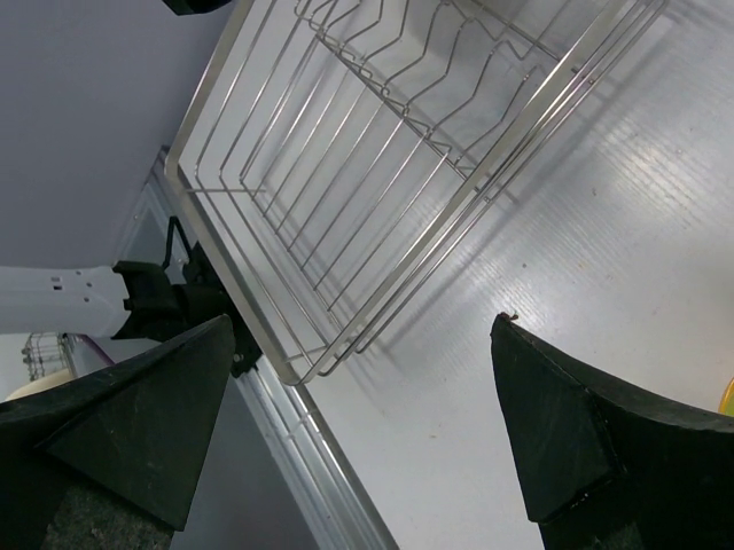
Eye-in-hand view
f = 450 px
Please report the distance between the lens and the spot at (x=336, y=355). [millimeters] 488
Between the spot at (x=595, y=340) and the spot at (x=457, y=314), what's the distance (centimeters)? 11.6
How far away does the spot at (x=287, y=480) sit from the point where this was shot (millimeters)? 538
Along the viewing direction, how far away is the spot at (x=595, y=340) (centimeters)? 33.3
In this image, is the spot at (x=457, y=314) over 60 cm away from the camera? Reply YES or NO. NO
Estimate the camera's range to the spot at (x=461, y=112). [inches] 15.7
